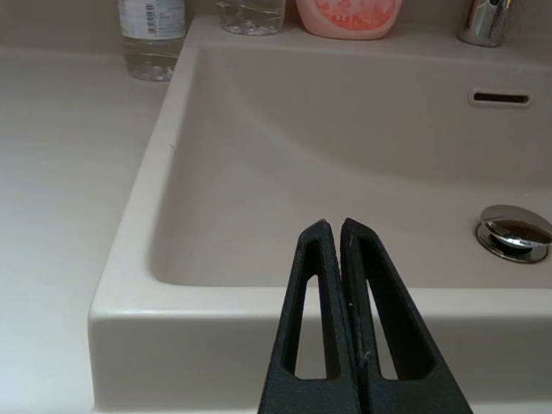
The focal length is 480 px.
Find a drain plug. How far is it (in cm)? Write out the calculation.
Pixel: (514, 232)
Edges: (480, 222), (549, 245)
Span in pixels = sqrt((549 - 480)**2 + (245 - 222)**2) = 73 px
Actual span ~ 5.8 cm
Depth = focal length * actual span / span in pixels = 480 * 5.8 / 73 = 38.1 cm
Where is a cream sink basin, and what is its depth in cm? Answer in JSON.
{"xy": [317, 128], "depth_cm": 44.9}
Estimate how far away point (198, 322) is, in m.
0.17
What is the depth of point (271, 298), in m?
0.17
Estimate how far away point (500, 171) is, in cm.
47.9
